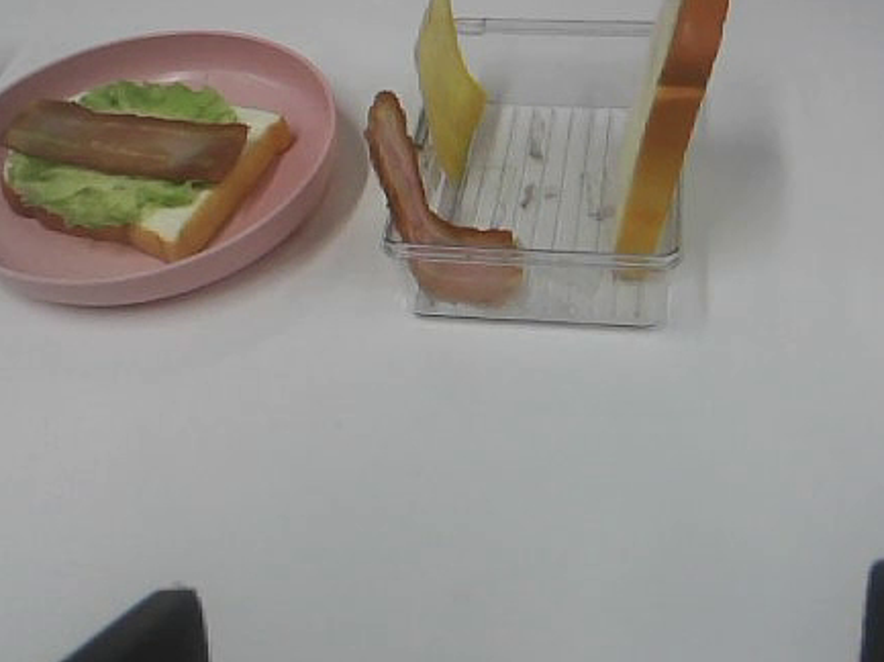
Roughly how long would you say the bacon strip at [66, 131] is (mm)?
124 mm.
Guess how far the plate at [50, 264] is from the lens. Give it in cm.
51.3 cm.
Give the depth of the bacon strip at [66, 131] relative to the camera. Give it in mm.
542 mm.
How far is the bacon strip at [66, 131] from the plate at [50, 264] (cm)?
7.9 cm.
